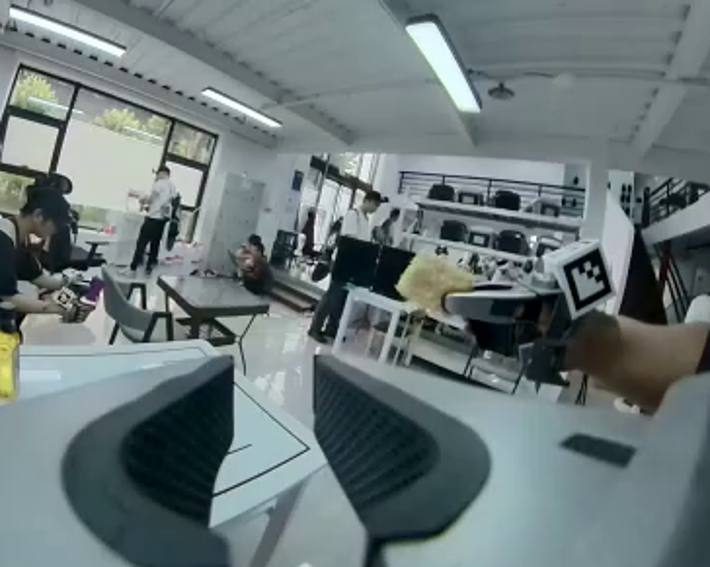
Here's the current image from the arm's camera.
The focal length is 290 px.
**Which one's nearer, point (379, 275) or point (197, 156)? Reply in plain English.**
Looking at point (379, 275) and point (197, 156), what sits nearer the lens is point (379, 275).

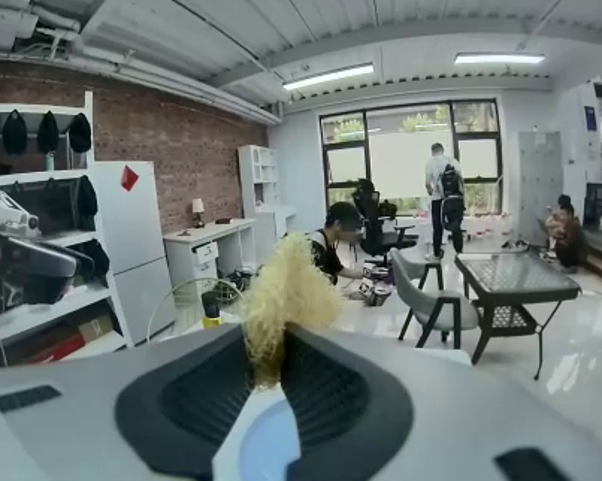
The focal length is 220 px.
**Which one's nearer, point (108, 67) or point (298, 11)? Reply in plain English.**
Looking at point (108, 67) and point (298, 11), what sits nearer the lens is point (108, 67).

